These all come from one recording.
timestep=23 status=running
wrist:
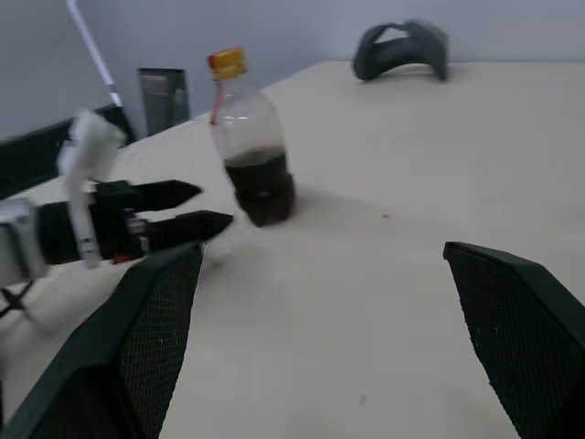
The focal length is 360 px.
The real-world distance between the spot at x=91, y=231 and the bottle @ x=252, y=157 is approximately 13.5 cm.
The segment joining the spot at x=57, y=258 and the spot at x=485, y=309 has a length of 27.4 cm.
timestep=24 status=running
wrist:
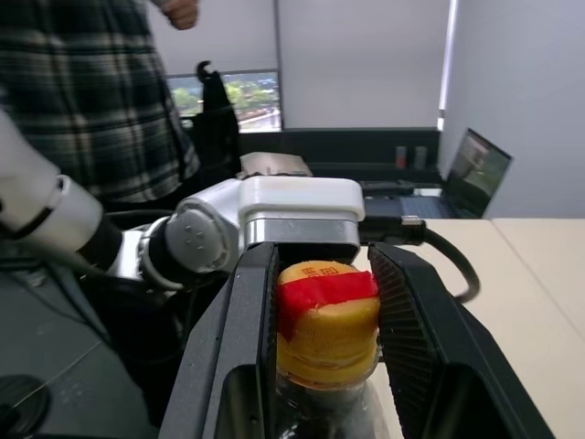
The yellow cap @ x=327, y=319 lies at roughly 8.5 cm from the camera.
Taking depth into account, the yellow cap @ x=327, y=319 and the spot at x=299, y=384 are 2.6 cm apart.
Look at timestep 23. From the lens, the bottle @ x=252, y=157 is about 30.5 cm away.
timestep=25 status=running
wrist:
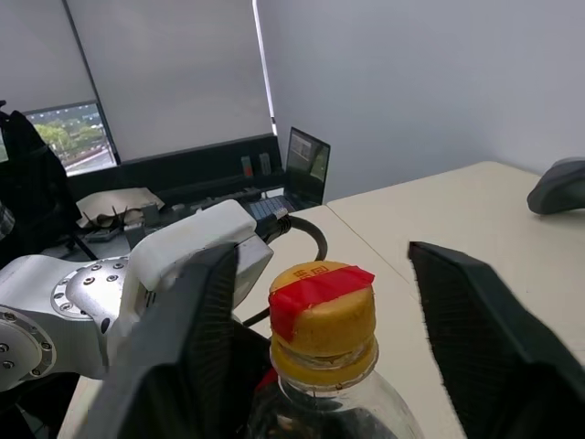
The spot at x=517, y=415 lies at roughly 6.3 cm from the camera.
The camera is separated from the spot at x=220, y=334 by 8.4 cm.
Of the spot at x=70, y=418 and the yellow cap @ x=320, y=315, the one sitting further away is the spot at x=70, y=418.
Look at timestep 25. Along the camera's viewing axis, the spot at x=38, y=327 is 17.3 cm out.
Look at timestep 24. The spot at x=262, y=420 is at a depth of 6.3 cm.
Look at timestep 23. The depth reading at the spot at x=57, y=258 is 25.6 cm.
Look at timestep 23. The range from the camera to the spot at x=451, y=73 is 58.3 cm.
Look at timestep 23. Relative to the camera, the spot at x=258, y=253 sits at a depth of 31.8 cm.
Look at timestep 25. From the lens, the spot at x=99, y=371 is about 18.0 cm away.
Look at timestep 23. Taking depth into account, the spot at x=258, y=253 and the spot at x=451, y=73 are 47.6 cm apart.
